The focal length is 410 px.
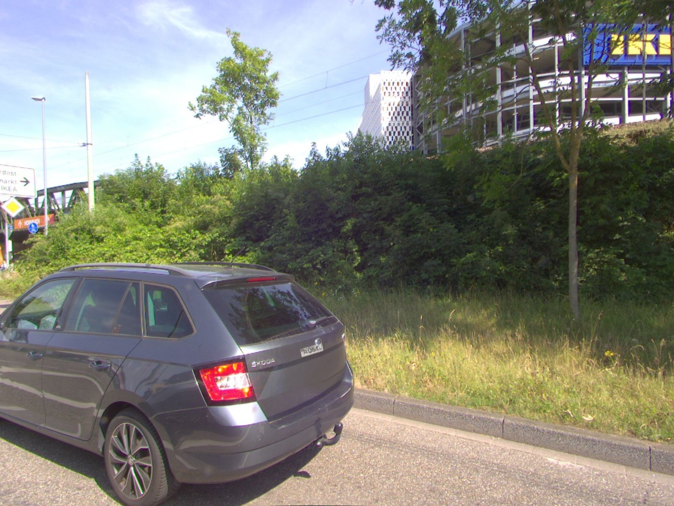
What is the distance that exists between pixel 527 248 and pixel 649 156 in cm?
574

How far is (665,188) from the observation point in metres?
11.4

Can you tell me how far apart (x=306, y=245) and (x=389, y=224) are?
8.06 feet

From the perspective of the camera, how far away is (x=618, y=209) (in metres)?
10.8

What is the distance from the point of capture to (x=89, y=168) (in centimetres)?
1924

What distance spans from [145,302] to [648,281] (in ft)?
33.0

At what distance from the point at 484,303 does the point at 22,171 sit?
42.2 ft

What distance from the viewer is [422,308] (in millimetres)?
8616

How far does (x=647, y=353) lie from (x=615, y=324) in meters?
1.90

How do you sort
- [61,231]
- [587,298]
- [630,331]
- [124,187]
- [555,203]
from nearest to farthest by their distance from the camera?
1. [630,331]
2. [587,298]
3. [555,203]
4. [61,231]
5. [124,187]

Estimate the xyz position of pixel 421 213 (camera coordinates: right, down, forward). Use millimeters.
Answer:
(2307, -1042, 11548)

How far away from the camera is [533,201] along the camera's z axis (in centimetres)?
1288

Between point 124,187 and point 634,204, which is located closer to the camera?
point 634,204

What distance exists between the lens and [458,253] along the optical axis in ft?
33.8

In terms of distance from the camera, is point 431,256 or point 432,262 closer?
point 432,262

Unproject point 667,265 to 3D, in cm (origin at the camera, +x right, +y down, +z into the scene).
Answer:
(707, 25, 926)

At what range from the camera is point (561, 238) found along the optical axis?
10767 millimetres

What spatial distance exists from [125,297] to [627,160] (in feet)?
43.1

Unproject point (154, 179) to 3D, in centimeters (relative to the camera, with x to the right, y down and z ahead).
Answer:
(-1074, -415, 2387)

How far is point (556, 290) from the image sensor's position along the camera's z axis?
9.37 metres

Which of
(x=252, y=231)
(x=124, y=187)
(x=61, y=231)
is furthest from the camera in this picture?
(x=124, y=187)

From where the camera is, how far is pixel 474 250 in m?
10.4

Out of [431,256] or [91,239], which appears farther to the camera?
[91,239]
